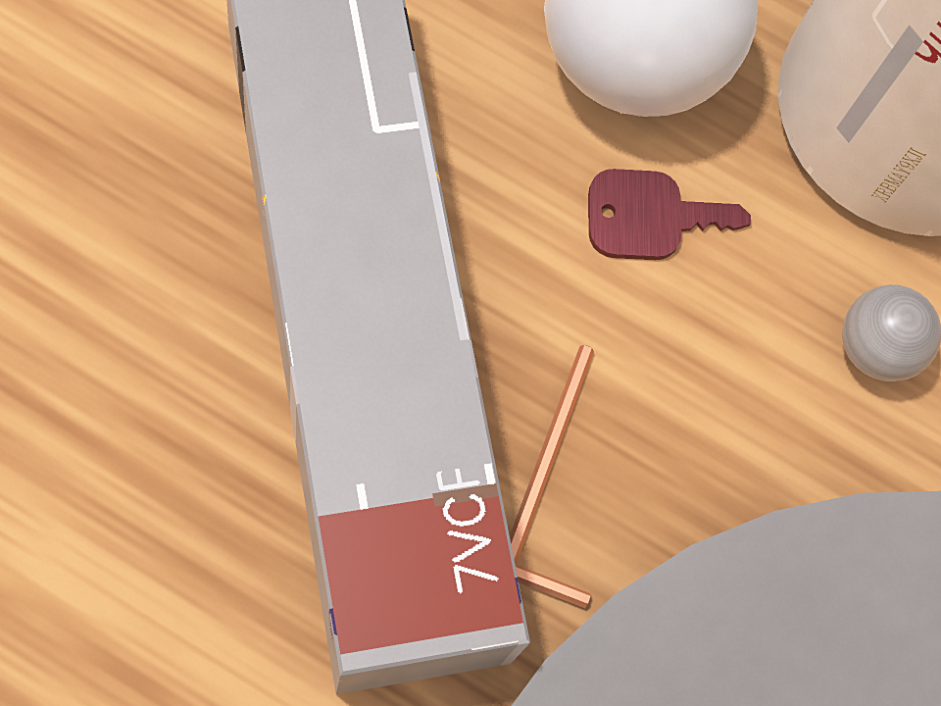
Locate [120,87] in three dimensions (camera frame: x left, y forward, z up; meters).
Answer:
(0.095, 0.459, 0.072)

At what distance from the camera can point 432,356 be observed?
40.5 cm

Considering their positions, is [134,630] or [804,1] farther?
[804,1]

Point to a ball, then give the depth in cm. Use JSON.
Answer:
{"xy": [891, 332], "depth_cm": 43.4}

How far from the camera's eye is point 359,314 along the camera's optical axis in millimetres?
406

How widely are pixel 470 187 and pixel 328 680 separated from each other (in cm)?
13.8

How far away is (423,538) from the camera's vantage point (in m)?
0.391

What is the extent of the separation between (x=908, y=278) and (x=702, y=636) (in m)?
0.122

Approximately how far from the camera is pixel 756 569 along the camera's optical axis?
0.419m

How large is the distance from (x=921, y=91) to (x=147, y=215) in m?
0.201

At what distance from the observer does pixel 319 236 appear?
411 mm

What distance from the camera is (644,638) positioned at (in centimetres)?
41.1

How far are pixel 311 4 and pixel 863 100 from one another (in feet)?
0.464

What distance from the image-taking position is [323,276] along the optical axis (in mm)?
408

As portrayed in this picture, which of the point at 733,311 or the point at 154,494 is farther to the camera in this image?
the point at 733,311

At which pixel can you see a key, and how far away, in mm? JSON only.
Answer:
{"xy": [649, 215], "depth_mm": 460}

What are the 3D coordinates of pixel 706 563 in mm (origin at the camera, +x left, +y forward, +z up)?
(-58, 416, -52)

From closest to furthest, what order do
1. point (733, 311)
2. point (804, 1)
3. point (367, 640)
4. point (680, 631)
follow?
point (367, 640), point (680, 631), point (733, 311), point (804, 1)

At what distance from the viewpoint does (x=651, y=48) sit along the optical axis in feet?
1.401
